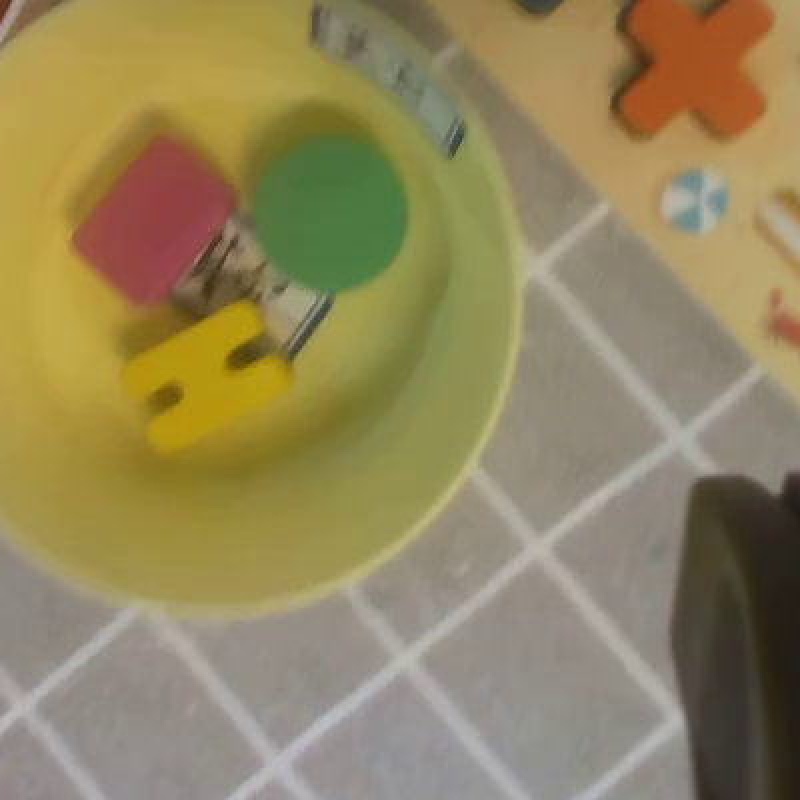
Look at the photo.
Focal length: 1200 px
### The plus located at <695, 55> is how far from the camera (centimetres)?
I'd estimate 25.2 cm.

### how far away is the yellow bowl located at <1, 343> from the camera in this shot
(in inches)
I'd say 10.4 in.

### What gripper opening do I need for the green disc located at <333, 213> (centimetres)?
About 3.2 cm, judging by the image.

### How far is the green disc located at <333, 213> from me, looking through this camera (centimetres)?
Roughly 26.1 cm from the viewpoint.

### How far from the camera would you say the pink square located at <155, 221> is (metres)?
Somewhere near 0.265 m.

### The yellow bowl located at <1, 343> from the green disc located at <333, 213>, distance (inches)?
Approximately 3.1 in.

